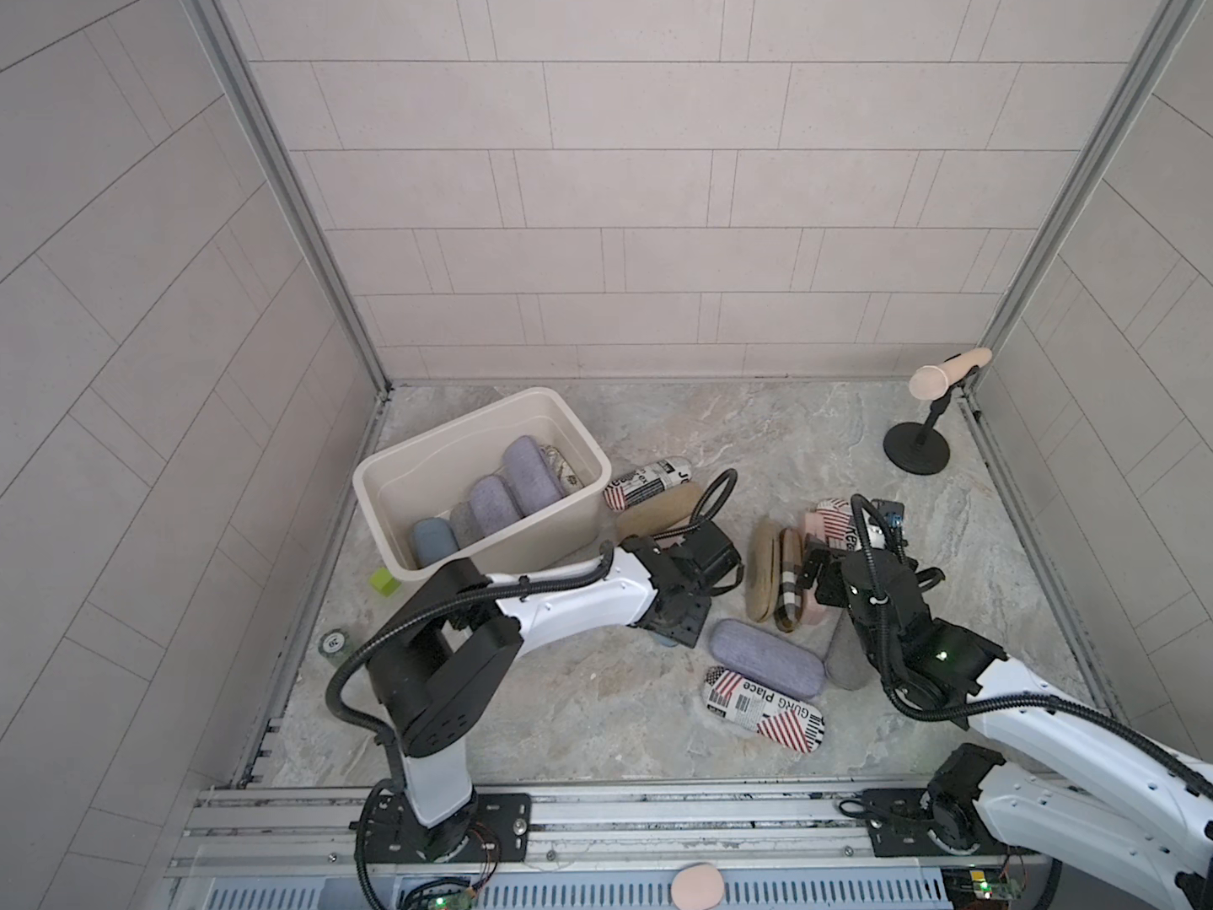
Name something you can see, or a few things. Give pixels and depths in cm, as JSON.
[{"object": "lilac case", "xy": [495, 508], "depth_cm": 94.4}, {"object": "dark grey oval case", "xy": [465, 525], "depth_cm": 97.5}, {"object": "cream patterned glasses case", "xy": [565, 478], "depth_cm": 99.1}, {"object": "blue oval case", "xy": [433, 536], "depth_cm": 96.1}, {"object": "flag newspaper case front", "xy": [791, 723], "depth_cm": 79.2}, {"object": "pink microphone on black stand", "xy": [922, 449], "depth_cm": 110.2}]
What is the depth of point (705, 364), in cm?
124.4
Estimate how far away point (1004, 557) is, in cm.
98.1
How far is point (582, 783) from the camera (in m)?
0.779
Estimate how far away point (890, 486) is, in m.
1.070
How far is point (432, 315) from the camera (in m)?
1.140
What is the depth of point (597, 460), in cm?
89.3
